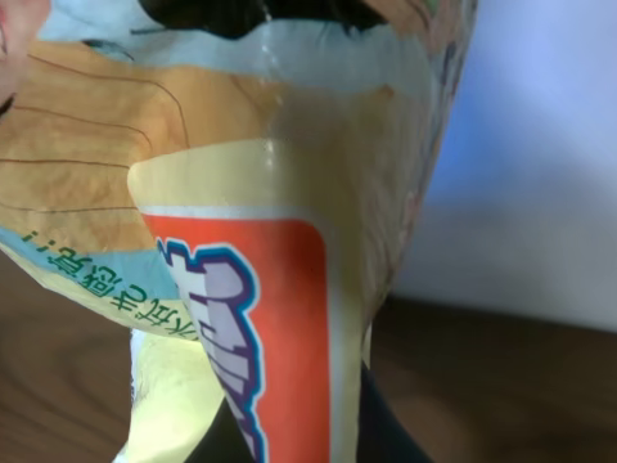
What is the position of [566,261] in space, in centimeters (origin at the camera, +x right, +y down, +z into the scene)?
(17.7, 2.1, 29.3)

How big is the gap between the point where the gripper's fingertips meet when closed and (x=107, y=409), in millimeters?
278

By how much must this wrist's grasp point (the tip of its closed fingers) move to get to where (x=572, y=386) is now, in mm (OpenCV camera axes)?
(182, 70, 191)

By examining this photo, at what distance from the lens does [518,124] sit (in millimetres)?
238

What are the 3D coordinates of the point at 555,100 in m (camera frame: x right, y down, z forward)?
(0.132, -0.070, 0.226)

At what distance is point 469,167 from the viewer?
259 mm

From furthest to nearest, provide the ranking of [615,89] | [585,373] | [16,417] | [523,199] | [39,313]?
1. [39,313]
2. [16,417]
3. [585,373]
4. [523,199]
5. [615,89]

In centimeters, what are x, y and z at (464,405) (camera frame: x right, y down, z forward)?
(10.5, 11.8, 28.6)

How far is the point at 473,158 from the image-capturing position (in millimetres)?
254

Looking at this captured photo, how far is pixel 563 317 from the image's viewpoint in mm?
308

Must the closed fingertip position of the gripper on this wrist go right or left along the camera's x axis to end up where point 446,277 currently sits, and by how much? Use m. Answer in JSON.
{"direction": "right", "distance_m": 0.110}

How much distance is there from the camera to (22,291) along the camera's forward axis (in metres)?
0.376

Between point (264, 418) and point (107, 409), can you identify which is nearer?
point (264, 418)

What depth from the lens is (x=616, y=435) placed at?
26.8 centimetres

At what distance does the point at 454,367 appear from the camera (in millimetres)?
301

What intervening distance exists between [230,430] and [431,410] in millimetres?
262

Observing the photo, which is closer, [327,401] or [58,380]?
[327,401]

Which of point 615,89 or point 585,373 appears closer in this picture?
point 615,89

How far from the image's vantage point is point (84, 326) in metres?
0.349

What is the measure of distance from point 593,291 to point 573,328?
30 mm

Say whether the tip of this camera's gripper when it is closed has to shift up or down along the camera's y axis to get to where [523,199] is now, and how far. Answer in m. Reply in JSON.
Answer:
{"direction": "up", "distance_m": 0.054}

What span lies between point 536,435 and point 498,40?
9.43 inches

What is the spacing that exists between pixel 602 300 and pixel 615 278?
20 millimetres

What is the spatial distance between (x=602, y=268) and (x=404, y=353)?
14.6cm

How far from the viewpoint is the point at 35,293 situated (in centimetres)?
37.3

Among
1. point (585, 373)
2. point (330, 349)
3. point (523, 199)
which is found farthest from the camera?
point (585, 373)
